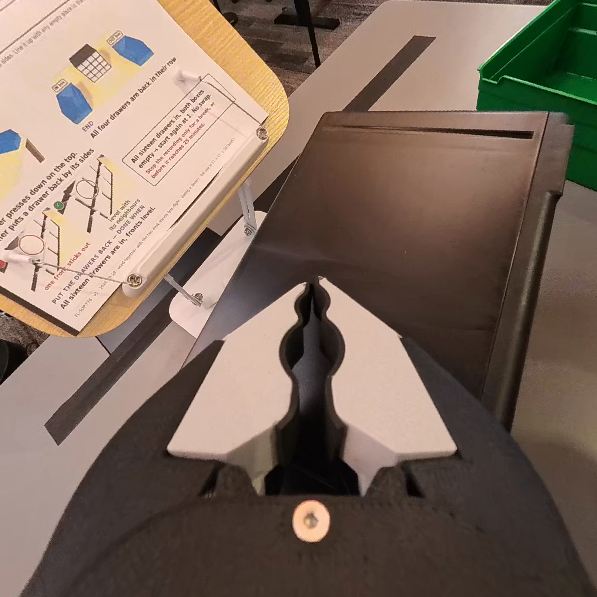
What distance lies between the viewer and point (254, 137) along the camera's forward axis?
0.310m

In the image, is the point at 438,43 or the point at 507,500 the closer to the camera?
the point at 507,500

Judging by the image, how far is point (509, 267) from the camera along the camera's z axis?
0.454 ft

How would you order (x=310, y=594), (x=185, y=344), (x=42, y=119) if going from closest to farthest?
(x=310, y=594) < (x=42, y=119) < (x=185, y=344)

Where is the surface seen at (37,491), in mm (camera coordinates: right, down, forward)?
(-345, 259, 402)

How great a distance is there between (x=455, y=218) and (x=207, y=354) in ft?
0.472

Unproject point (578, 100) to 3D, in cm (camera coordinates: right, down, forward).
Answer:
(29.7, -20.8, 31.2)

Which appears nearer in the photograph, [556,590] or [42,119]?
[556,590]

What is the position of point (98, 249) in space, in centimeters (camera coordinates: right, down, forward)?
(-17.4, -4.1, 27.4)

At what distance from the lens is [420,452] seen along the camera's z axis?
0.198 ft

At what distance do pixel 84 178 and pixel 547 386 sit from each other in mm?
480

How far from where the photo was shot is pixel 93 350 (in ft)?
1.600

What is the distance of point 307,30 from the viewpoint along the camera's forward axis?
2.200m

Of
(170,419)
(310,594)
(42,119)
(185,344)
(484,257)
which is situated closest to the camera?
(310,594)

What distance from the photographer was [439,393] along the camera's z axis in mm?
74

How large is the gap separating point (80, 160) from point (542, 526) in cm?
35.8

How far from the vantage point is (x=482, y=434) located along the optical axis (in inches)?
2.48

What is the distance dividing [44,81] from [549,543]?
1.305 ft

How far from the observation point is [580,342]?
29.5cm

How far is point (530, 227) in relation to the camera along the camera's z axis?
145mm

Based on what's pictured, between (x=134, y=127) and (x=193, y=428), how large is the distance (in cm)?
31.4

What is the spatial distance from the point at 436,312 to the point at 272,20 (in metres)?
3.105

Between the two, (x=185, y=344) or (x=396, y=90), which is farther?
(x=396, y=90)
